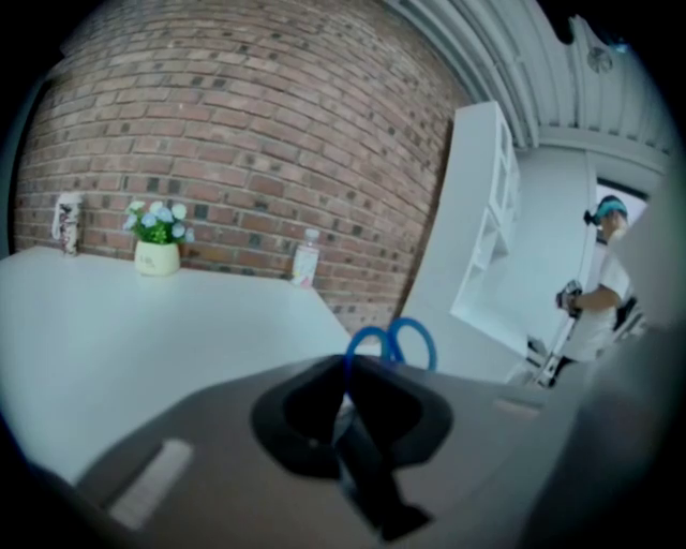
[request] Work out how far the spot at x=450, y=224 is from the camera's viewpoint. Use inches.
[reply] 26.1 inches.
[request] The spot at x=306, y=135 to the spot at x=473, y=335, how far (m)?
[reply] About 0.946 meters apart.
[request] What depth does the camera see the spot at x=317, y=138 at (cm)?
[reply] Approximately 43.2 centimeters.
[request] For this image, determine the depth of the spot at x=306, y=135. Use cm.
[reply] 41.3 centimeters from the camera.
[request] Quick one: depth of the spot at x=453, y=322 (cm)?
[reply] Estimated at 60.8 centimeters.
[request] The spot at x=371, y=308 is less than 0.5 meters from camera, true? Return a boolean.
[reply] False
